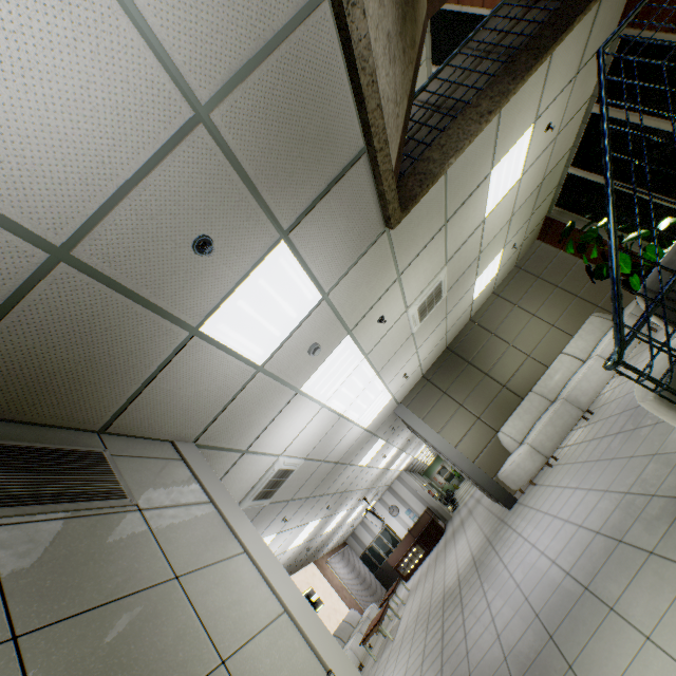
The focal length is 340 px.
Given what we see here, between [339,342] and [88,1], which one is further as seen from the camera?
[339,342]

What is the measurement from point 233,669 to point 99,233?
91.3 inches

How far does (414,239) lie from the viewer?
4223mm

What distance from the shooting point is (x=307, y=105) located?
2152mm

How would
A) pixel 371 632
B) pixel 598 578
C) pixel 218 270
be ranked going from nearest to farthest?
pixel 218 270 < pixel 598 578 < pixel 371 632

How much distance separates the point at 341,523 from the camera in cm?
1384

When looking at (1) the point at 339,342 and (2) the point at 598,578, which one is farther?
(1) the point at 339,342

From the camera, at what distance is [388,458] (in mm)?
12875

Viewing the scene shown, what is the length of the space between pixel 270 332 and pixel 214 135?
1718 millimetres

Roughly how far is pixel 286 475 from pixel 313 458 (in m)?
0.82

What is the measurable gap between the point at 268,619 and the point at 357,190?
325cm

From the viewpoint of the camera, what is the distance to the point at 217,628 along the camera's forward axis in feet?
6.02

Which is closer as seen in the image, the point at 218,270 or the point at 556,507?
the point at 218,270

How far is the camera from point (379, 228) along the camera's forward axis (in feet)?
11.6

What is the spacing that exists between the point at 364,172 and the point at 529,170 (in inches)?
176

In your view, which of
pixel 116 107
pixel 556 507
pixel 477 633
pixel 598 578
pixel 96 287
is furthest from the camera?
pixel 556 507

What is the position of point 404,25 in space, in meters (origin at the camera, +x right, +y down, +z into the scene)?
(0.67, -3.16, 3.42)

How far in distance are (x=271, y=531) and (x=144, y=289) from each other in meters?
6.75

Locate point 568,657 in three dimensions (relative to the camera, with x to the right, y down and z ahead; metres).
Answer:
(1.69, 2.33, 2.47)

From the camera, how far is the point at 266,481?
5160 mm

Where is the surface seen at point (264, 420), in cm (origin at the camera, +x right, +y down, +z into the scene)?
(-90, 101, 414)

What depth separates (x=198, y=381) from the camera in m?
2.89

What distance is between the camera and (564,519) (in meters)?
4.34
